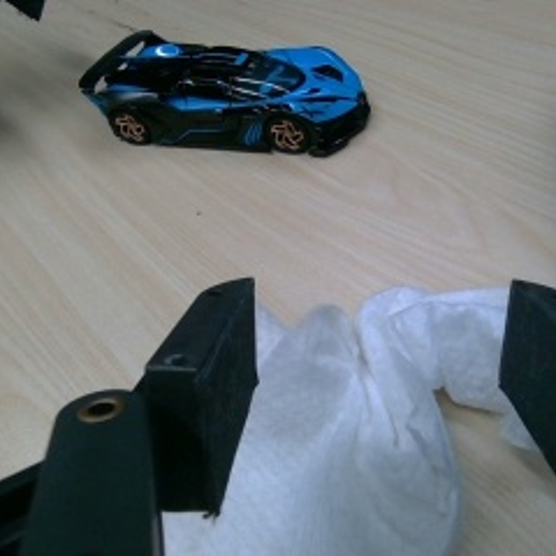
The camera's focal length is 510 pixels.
**Toward which side of the frame must the wipe be moved to get to the car? Say left or right.**
left

**The car is the target. Does the wipe need to go farther from the camera or closer to it to reach it? Answer with one word.**
farther

**Up or down in the image: which way must the wipe move to reach the car?**
up

